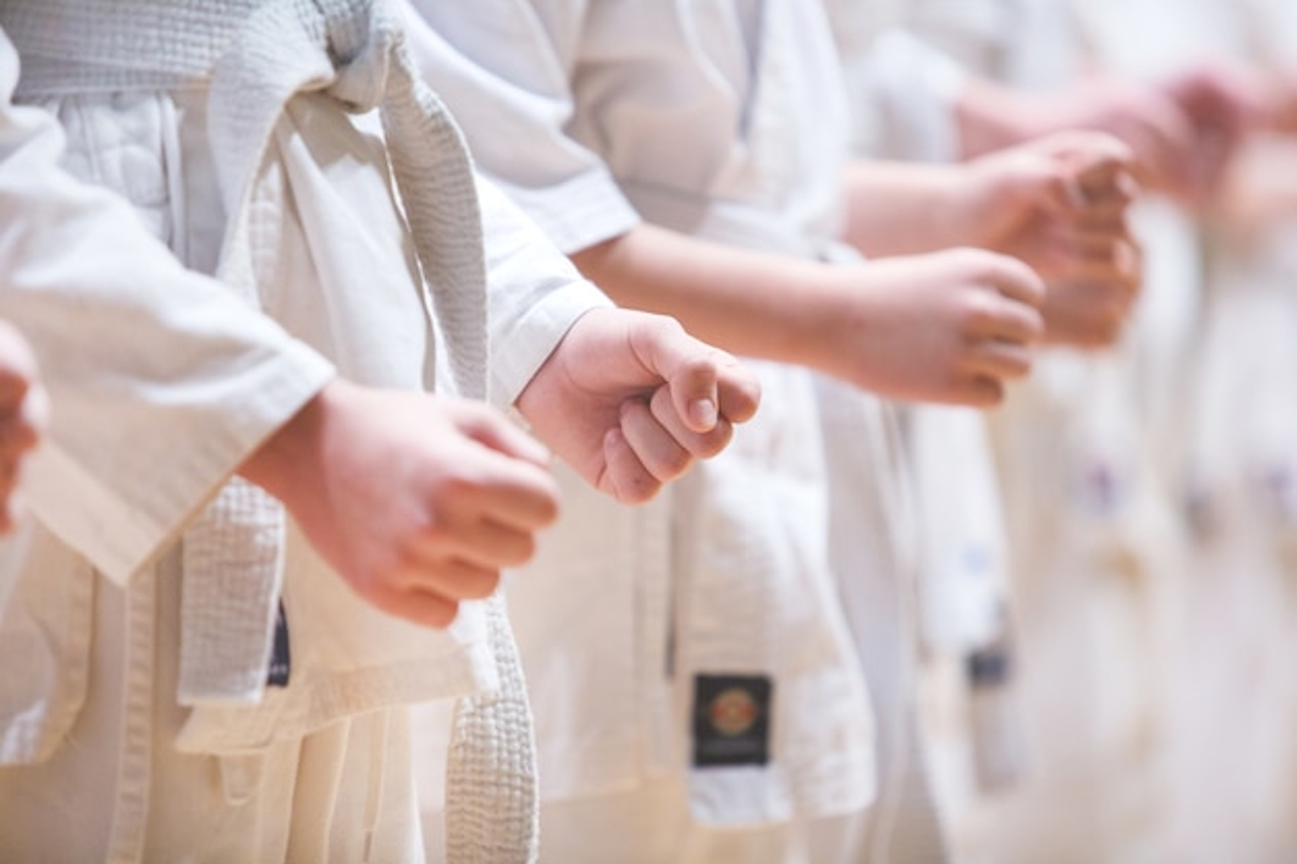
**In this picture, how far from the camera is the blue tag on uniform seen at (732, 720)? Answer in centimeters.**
approx. 125.7 centimeters

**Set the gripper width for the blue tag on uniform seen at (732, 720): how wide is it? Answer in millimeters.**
approx. 43 millimeters

